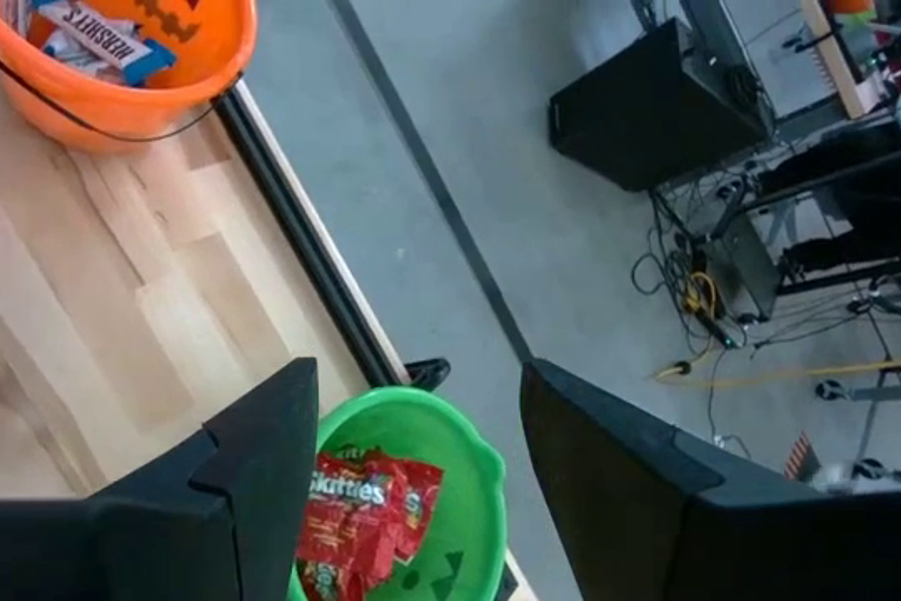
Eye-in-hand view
What is the forward (approach-axis) distance from the jaw tips to the orange bucket at (97, 116)? A rough figure will do.
Answer: 9 inches from the fingertips.
Which side would I find the orange bucket at (97, 116) on relative to my fingers, left or right?
Answer: Left, that's it.
